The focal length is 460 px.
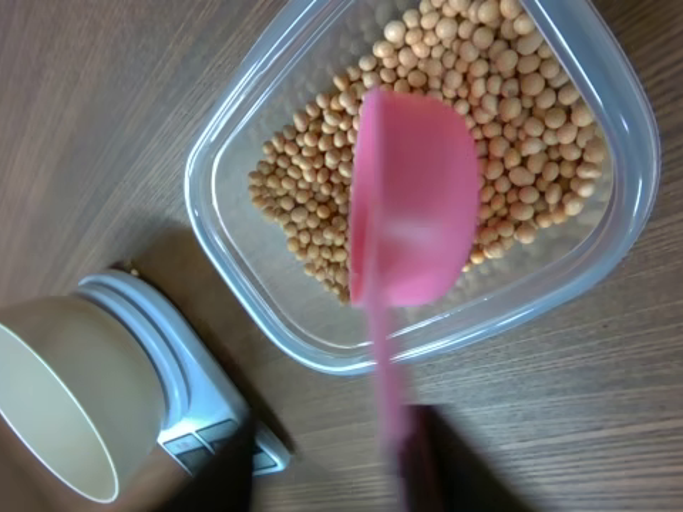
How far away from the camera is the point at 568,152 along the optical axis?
0.476ft

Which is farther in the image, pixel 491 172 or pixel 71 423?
pixel 71 423

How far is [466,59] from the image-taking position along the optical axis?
0.150 m

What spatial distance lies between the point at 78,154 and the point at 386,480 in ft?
1.091

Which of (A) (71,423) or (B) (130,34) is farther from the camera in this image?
(A) (71,423)

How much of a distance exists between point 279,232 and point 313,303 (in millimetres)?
37

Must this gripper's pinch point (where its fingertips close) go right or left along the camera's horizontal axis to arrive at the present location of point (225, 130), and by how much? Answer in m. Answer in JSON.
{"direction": "left", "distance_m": 0.044}

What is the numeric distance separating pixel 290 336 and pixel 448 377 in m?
0.106

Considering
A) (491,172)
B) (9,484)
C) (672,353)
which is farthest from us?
(9,484)

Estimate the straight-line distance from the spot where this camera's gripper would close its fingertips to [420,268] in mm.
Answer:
49

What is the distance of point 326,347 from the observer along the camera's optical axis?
19.6 centimetres

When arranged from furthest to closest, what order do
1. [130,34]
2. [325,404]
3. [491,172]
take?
[325,404]
[130,34]
[491,172]

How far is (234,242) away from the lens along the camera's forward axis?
0.203 meters

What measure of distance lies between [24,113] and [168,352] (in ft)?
0.733

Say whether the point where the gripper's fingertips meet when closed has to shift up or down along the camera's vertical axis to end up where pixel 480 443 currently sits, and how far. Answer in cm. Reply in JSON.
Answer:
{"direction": "down", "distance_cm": 7.4}

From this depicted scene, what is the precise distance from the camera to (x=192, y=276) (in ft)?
1.122

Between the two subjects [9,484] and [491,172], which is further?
[9,484]

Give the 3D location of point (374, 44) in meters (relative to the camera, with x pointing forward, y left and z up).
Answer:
(0.163, -0.012, 0.075)

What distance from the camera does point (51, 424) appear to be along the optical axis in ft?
1.308

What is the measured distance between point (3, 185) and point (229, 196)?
36.2 cm

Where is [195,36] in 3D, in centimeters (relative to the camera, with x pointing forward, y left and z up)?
(24.8, 7.9, 11.9)

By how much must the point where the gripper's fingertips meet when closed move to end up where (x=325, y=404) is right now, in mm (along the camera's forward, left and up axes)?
(231, 12, -70)

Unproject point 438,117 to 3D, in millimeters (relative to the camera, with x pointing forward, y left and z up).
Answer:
(130, -28, 39)

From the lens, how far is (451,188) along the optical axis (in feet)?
0.412

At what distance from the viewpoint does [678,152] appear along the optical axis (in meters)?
0.161

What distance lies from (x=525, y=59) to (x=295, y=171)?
0.102m

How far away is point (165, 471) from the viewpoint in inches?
20.95
